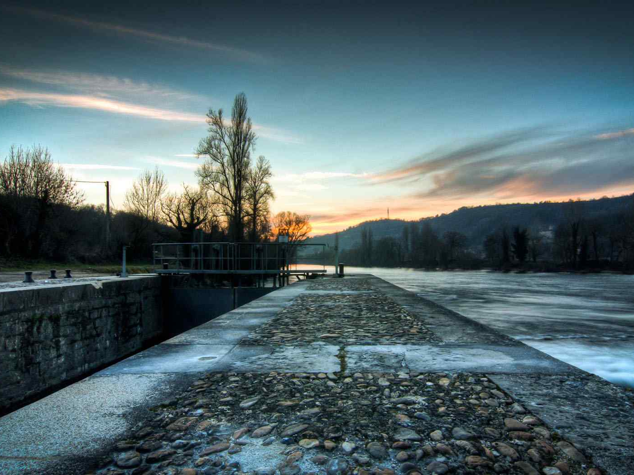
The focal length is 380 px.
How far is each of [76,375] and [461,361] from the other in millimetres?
7896

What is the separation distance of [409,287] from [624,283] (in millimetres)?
21137

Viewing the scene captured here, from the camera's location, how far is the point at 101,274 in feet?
47.9

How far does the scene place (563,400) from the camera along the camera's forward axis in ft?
8.86

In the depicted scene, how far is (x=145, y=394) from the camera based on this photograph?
8.80 ft

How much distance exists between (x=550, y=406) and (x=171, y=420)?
7.85ft

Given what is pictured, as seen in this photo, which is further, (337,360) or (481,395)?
(337,360)

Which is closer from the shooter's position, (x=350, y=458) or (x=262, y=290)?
(x=350, y=458)

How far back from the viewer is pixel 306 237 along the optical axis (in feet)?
200

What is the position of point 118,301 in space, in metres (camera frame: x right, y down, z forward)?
(-5.51, 1.76, 10.34)

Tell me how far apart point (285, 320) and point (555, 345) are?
5.67 m

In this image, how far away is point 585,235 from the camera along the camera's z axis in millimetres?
65232

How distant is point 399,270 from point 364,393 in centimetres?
7454

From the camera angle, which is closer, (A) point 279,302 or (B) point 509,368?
(B) point 509,368

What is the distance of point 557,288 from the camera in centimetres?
2728

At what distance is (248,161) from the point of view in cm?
2660

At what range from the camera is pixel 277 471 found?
181 cm

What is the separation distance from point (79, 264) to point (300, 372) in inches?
891

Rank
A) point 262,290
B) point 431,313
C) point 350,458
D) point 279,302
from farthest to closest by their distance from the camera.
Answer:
point 262,290, point 279,302, point 431,313, point 350,458

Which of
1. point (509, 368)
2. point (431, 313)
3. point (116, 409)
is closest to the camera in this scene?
point (116, 409)

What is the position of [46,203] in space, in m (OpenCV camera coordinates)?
(-16.19, -2.04, 22.11)

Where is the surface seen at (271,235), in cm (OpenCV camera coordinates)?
(-565, -29, 4672)

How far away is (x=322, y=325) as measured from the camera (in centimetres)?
554
